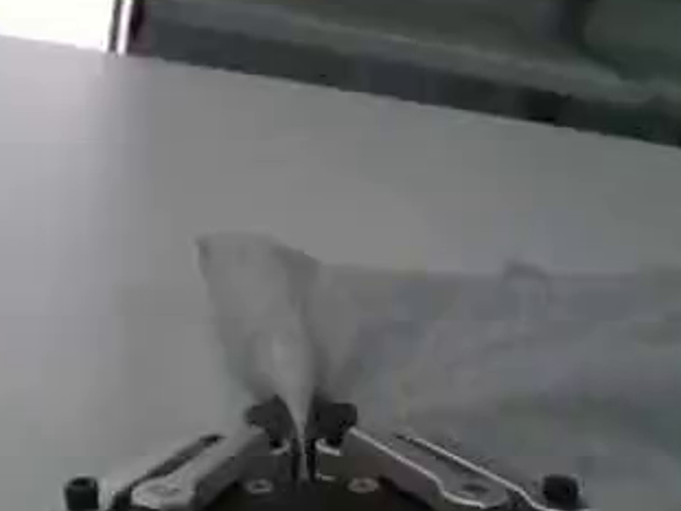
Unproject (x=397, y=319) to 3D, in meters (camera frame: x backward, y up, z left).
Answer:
(-0.291, -0.025, -0.021)

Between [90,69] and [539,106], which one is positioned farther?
[539,106]

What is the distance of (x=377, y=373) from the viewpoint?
0.858 ft

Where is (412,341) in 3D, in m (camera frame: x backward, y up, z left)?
(-0.281, -0.032, -0.026)

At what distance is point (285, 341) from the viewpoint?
247 mm

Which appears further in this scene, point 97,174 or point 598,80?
point 598,80

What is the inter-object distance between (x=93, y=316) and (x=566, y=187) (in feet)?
1.253

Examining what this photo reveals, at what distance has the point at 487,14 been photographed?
5.019 feet

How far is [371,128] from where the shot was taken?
1.772 feet

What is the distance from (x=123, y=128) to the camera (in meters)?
0.417

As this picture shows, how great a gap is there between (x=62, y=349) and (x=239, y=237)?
0.342 feet

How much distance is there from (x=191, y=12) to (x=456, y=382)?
0.908 m

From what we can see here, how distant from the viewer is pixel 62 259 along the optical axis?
286mm

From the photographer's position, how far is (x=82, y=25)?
153.1 cm

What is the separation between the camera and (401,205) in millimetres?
430

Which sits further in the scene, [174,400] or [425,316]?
[425,316]

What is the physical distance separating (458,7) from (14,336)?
1.435 meters
